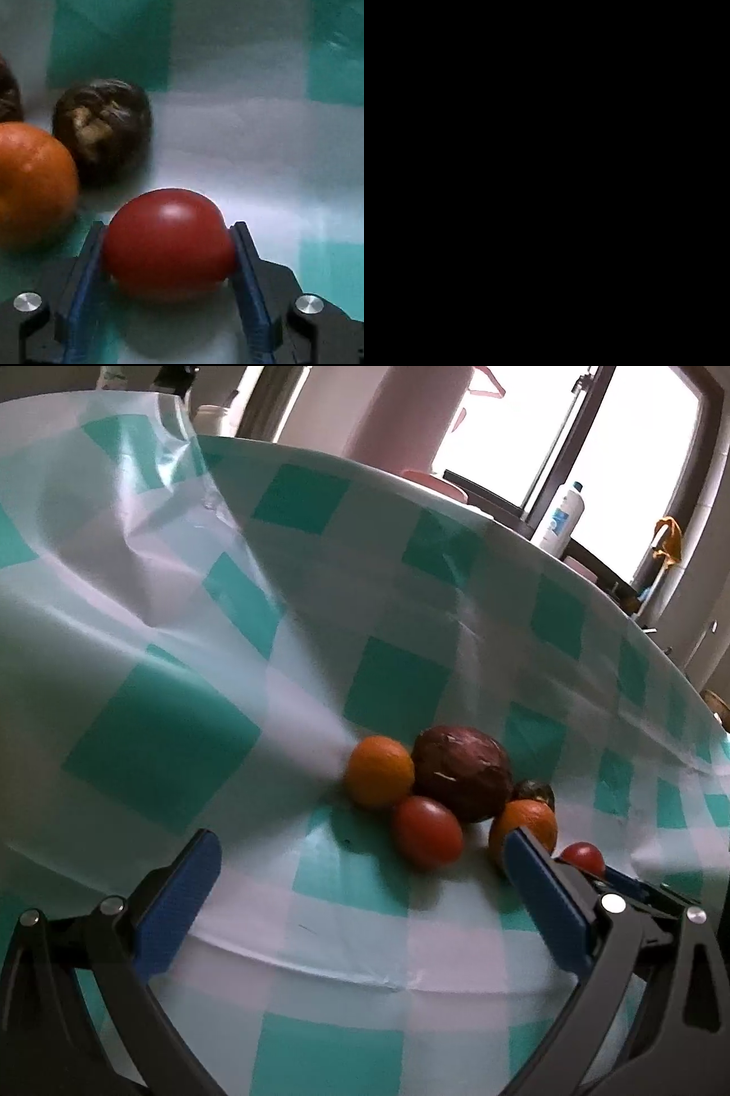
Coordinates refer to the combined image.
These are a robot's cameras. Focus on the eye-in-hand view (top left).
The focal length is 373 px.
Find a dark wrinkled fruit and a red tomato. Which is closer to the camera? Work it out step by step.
Dark wrinkled fruit: pixel (103, 123), depth ~ 13.6 cm
Red tomato: pixel (167, 250), depth ~ 9.9 cm
Depths: 9.9 < 13.6
Closer: red tomato
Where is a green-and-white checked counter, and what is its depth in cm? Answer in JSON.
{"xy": [347, 115], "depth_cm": 14.2}
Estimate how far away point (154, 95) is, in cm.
15.7
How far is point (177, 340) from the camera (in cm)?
11.0
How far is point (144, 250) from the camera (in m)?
0.100
